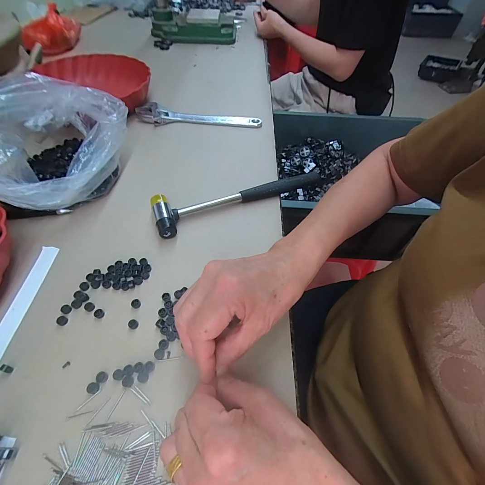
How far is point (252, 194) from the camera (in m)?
0.361
